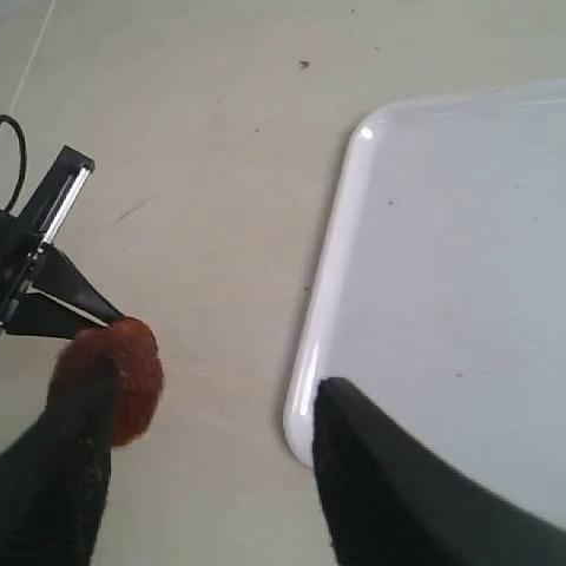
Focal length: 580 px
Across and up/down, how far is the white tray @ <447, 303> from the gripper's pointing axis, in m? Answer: Right 0.151 meters, down 0.078 meters.
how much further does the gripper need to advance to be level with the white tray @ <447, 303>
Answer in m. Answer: Around 0.228 meters.
